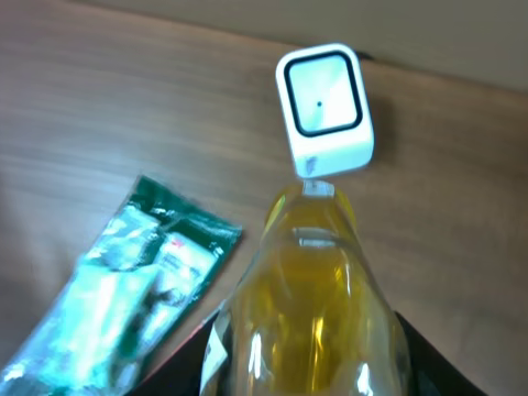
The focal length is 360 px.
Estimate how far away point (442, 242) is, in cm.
40.5
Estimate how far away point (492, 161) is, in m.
0.43
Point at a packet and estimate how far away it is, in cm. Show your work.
Position in the image: (144, 273)
Edge pixels: (70, 278), (158, 344)
Size in pixels = √((158 − 70)² + (344 − 278)²) = 110 px
Real size ≈ 11.5 cm
Depth = focal length × real size ÷ size in pixels = 360 × 11.5 ÷ 110 = 37.6 cm
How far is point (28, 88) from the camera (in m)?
0.47
